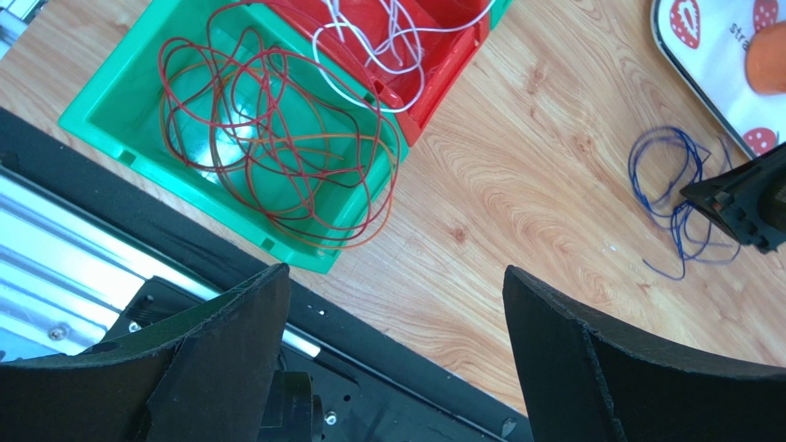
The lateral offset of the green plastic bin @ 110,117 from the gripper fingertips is 17 cm left.
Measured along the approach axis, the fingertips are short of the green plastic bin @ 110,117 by 11 cm.
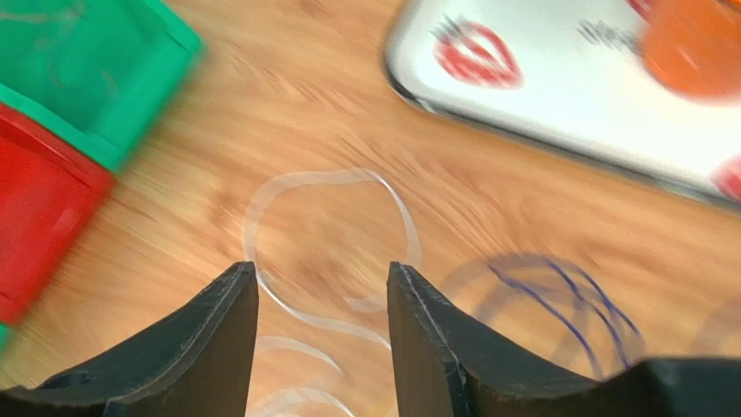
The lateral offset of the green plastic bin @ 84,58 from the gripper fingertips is 20 cm left.
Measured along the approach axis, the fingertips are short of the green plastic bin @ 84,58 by 32 cm.
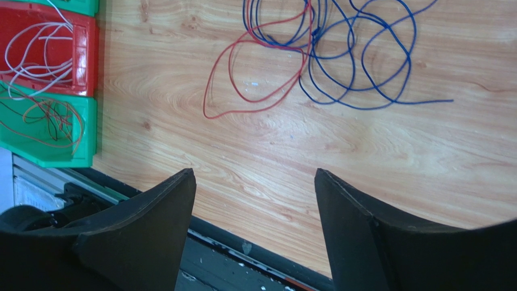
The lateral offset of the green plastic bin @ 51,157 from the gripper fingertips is 34 cm left.
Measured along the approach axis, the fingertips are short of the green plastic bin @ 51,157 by 18 cm.
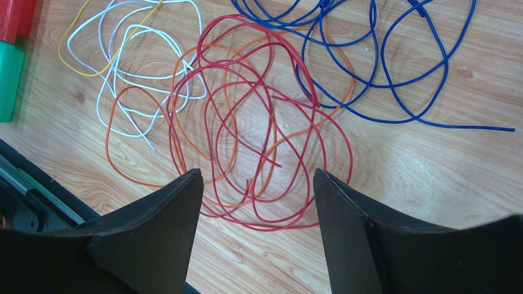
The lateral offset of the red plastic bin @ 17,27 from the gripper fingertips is 29 cm left.
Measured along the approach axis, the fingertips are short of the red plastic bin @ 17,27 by 23 cm.
